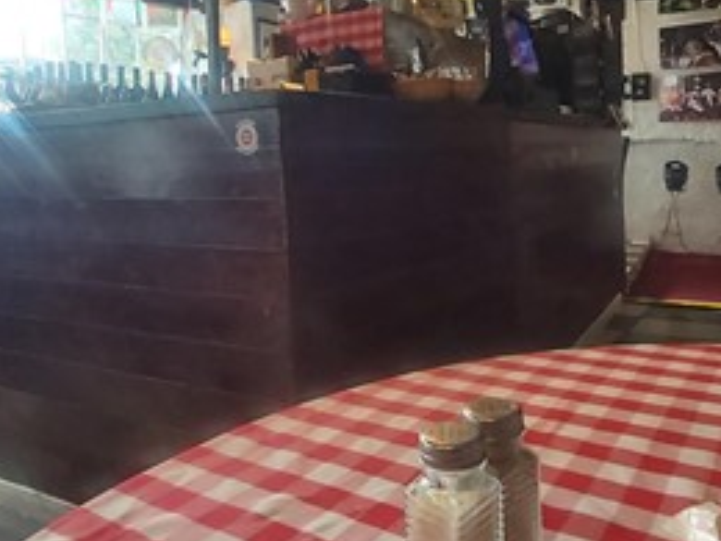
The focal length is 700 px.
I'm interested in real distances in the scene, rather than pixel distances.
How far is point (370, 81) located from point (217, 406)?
3.08ft

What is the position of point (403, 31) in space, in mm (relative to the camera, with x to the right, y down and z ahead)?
(140, -752, 2113)

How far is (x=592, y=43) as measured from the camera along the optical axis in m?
3.54

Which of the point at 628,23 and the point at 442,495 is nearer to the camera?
the point at 442,495

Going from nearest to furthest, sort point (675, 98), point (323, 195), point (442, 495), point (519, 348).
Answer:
point (442, 495), point (323, 195), point (519, 348), point (675, 98)

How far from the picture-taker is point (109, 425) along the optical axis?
2.07 m

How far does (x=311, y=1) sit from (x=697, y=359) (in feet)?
5.66

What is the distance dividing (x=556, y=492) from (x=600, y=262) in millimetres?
3379

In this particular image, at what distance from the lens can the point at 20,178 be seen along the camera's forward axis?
2.10 m

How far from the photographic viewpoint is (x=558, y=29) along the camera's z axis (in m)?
3.50

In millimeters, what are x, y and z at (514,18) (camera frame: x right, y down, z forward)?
(688, -1125, 2958)

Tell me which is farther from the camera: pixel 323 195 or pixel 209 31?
pixel 209 31

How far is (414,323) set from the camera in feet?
6.72

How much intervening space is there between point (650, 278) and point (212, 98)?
3.99 meters

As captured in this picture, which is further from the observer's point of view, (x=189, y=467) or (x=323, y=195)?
(x=323, y=195)

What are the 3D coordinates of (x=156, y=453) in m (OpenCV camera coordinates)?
(-0.53, 0.47, 1.97)

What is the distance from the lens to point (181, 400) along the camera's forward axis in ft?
6.22

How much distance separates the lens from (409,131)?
197 centimetres

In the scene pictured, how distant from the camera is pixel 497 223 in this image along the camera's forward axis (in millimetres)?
2483

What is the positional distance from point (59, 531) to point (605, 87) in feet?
12.7

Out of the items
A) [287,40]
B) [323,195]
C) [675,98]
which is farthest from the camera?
[675,98]

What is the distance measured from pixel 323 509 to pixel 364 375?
125 centimetres

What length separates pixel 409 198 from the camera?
1.99 m
